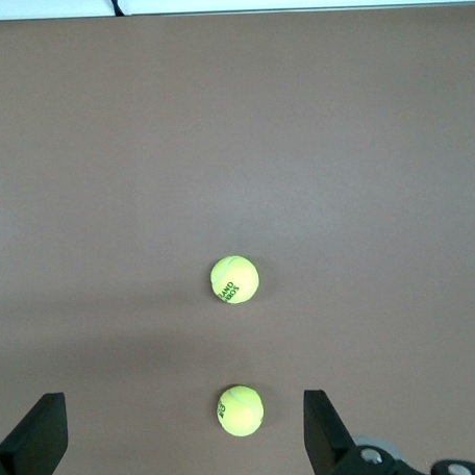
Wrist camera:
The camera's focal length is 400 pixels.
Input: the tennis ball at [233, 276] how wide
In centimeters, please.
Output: Around 6.7 cm.
